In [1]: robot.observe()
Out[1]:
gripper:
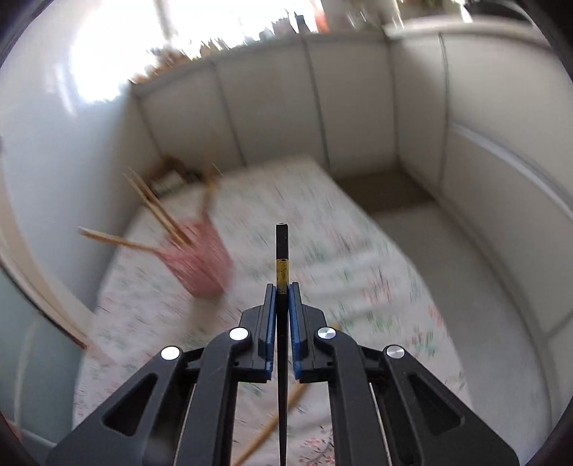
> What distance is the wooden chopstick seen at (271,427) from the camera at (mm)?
185 mm
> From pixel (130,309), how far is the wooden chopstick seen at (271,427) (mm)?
357 mm
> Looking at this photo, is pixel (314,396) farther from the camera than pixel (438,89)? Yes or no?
No
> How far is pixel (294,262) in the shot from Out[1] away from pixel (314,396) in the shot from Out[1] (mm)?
222 mm
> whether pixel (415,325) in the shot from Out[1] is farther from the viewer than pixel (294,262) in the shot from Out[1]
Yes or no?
No
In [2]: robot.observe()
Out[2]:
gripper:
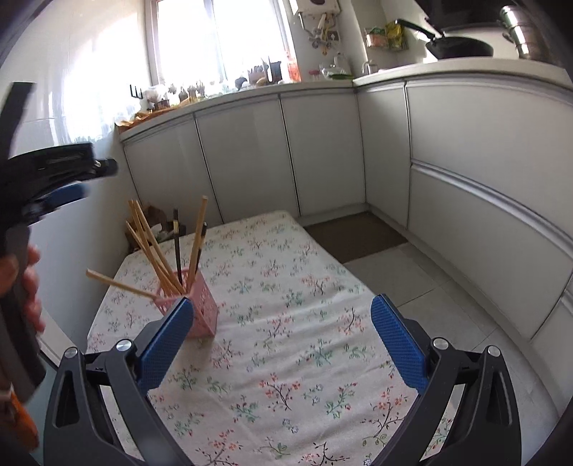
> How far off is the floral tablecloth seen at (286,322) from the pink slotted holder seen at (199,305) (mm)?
139 mm
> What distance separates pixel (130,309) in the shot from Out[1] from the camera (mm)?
362 mm
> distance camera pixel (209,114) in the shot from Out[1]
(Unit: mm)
841 mm
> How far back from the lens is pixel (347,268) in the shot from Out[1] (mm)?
342 mm
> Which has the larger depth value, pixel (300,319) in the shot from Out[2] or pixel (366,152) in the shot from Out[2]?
Pixel (366,152) in the shot from Out[2]
